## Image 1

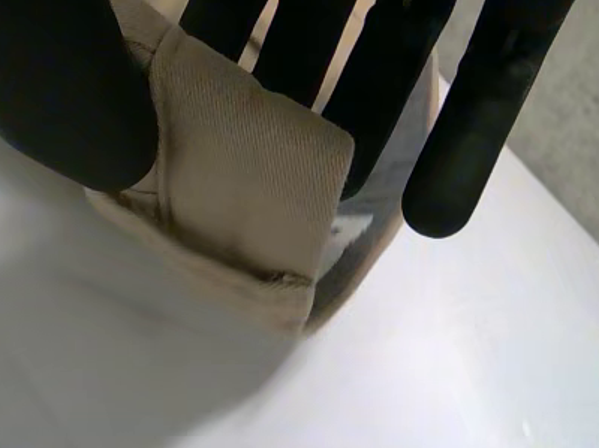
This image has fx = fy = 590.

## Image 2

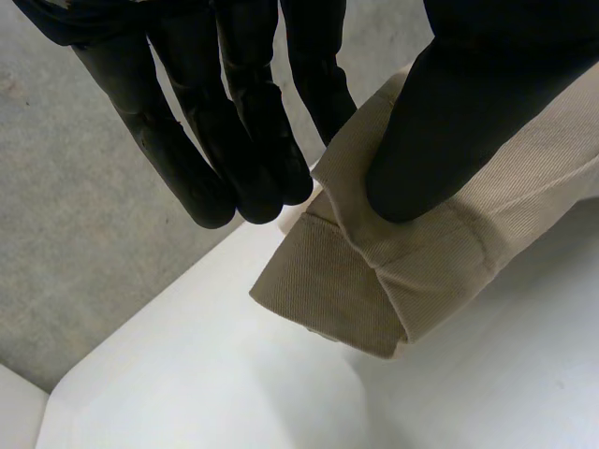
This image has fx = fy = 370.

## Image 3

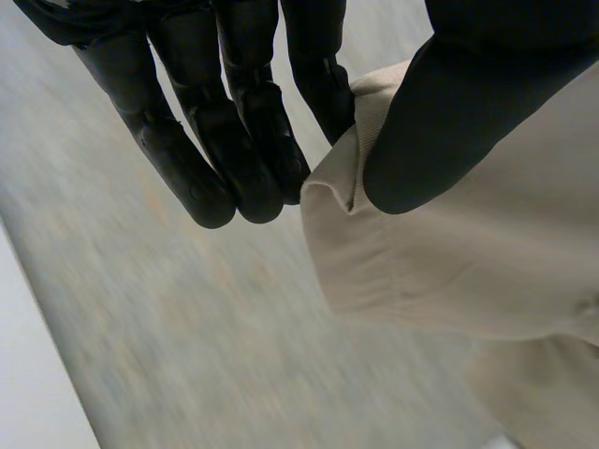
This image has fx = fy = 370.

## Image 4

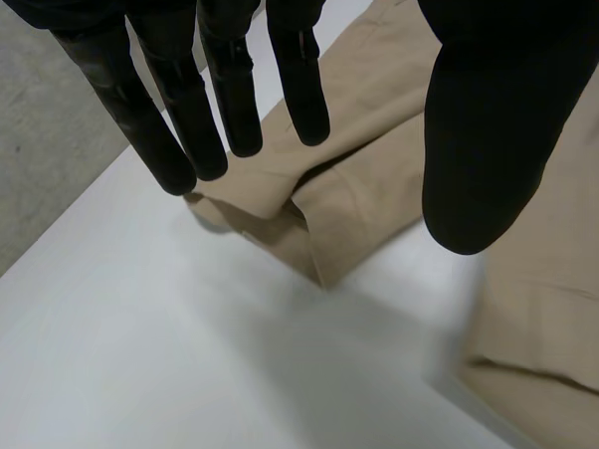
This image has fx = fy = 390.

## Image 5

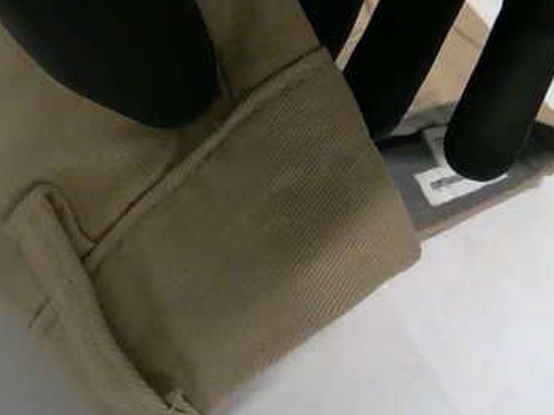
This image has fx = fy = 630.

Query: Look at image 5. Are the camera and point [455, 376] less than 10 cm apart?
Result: Nope.
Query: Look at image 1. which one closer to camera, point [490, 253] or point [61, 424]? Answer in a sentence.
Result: The nearer one is point [61, 424].
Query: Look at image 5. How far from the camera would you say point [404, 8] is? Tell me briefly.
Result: About 12.9 cm from the camera.
